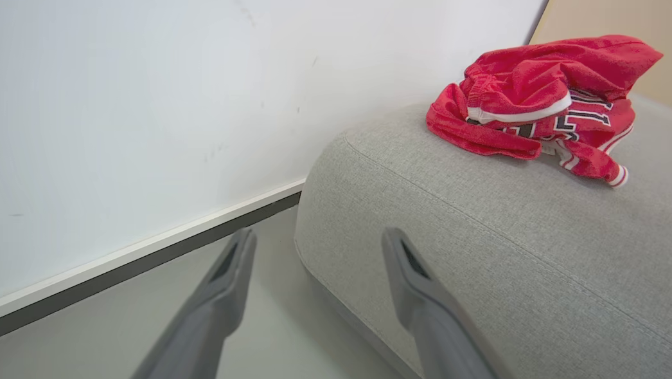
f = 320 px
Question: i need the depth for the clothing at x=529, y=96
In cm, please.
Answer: 35.7cm

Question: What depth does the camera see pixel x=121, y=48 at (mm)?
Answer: 387mm

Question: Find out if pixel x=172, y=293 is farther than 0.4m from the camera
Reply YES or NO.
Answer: YES

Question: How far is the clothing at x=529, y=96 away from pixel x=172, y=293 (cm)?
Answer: 62.2cm

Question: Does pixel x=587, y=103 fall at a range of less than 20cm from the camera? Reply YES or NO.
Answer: NO

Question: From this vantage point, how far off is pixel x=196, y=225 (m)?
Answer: 0.606m

